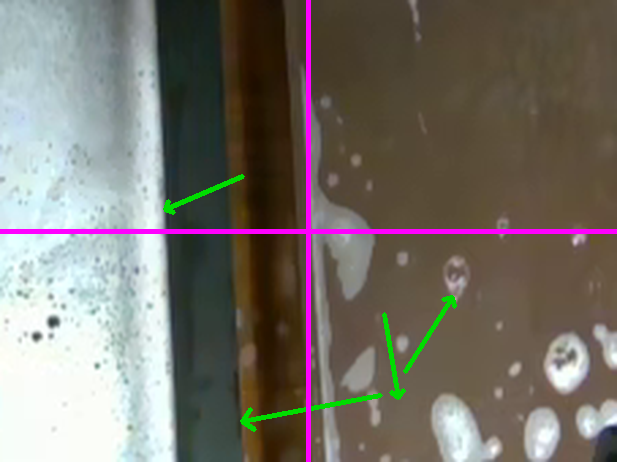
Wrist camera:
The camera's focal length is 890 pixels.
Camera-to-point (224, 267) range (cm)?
30.4
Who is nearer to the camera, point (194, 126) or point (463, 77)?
point (194, 126)
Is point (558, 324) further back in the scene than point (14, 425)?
yes
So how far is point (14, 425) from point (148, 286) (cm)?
6.1
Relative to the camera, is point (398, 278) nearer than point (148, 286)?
no
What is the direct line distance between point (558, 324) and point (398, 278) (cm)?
7.9
